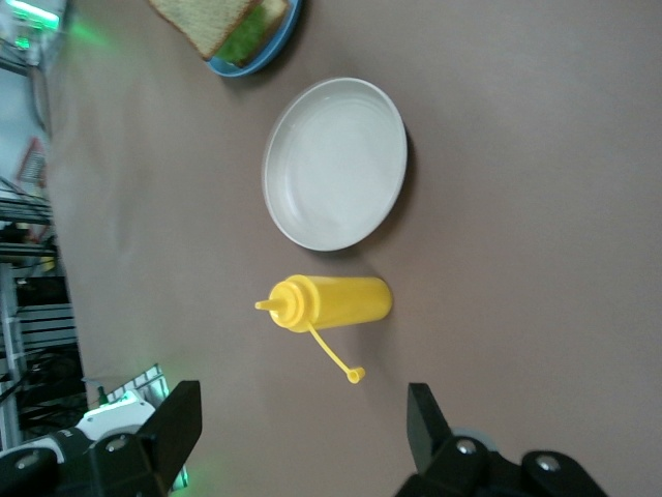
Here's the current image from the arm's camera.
How far does point (x=352, y=431) sit from point (x=438, y=94) in metres?
=> 0.379
How far does point (x=554, y=333) sit from point (x=377, y=78) in metres?
=> 0.325
How far does point (x=342, y=141) sit from point (x=348, y=402) in metres?
=> 0.303
